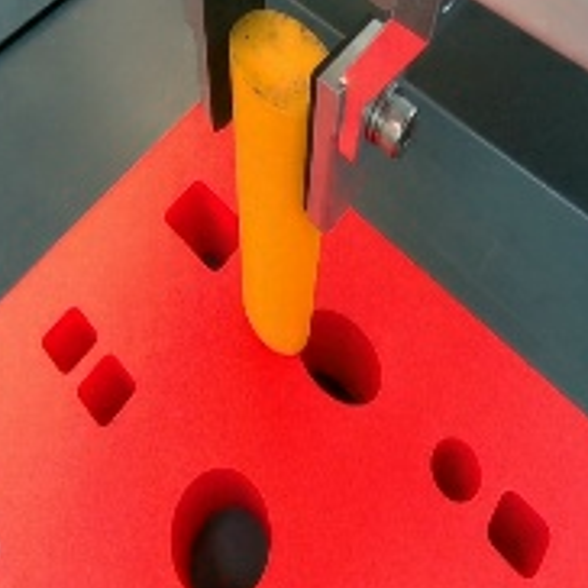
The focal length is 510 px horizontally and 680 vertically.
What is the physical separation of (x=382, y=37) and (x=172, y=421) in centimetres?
13.3

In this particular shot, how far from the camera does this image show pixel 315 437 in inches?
7.67

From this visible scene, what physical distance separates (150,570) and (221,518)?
54 mm

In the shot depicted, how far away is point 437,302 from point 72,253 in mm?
161

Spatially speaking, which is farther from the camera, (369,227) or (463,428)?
(369,227)

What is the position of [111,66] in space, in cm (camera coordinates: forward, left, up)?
(33.0, 12.5, 11.7)

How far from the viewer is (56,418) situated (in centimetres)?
19.1

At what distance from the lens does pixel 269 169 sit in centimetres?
13.7

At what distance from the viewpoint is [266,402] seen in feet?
0.652

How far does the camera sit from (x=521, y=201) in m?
0.303

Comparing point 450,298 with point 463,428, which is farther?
point 450,298

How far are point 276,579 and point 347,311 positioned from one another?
0.273ft

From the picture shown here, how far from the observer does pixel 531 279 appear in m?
0.284

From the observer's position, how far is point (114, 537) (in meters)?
0.177

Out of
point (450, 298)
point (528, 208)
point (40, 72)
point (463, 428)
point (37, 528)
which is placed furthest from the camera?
point (40, 72)

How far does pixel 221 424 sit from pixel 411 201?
163 mm

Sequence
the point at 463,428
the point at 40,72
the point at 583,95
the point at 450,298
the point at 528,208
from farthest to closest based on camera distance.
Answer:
the point at 40,72 → the point at 528,208 → the point at 583,95 → the point at 450,298 → the point at 463,428

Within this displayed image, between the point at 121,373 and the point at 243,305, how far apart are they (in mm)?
57

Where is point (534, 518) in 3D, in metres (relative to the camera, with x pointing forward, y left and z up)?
(0.192, -0.086, -0.060)

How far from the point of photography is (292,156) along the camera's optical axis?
0.134 meters

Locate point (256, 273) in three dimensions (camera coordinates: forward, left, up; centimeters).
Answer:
(17.5, 1.3, 0.6)

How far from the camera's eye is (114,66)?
0.330 meters

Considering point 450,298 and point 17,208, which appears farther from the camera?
point 17,208
